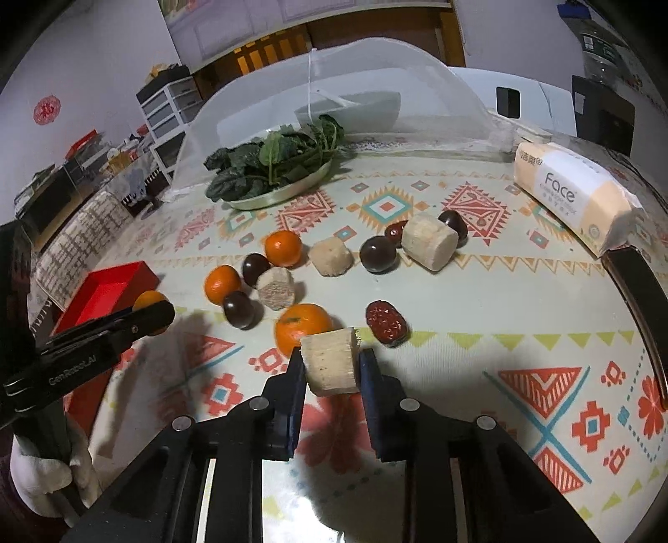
<question>Would the tray at (121, 280) be cut away before the middle if you cropped the photo bit by bit from its left side?
a: yes b: no</question>
<answer>a</answer>
<question>Which side of the tray at (121, 280) do I nudge, right or left, so it ends up farther from the middle of the image?
a: right b: left</question>
<answer>a</answer>
